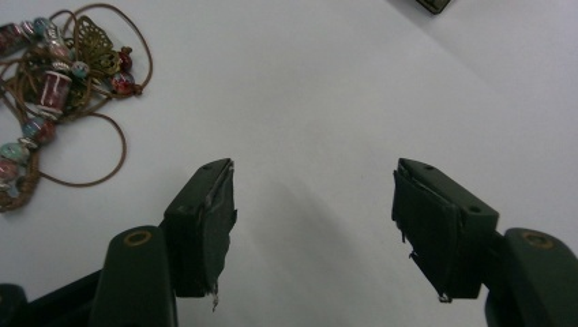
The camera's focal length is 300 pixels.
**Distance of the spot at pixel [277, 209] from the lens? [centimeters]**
approximately 13.1 centimeters

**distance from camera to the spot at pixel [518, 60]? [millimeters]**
approximately 210 millimeters

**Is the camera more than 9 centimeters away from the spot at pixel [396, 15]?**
yep

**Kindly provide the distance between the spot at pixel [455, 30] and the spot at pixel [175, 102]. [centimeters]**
approximately 19.5 centimeters

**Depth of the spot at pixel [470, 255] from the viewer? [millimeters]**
approximately 67 millimeters

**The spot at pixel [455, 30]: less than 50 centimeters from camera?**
yep

